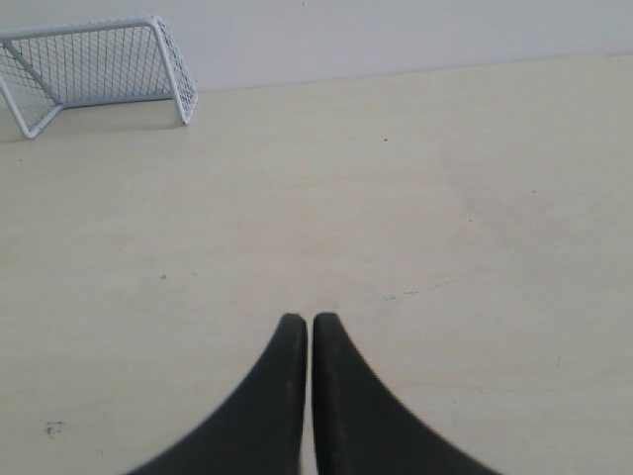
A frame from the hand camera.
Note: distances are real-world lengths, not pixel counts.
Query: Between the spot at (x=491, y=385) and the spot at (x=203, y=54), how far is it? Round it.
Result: 52 cm
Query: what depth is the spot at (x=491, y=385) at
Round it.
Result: 28 cm
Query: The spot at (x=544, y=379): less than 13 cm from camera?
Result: no
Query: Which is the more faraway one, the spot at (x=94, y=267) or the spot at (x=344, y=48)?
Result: the spot at (x=344, y=48)
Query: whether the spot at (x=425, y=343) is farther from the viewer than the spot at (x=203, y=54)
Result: no
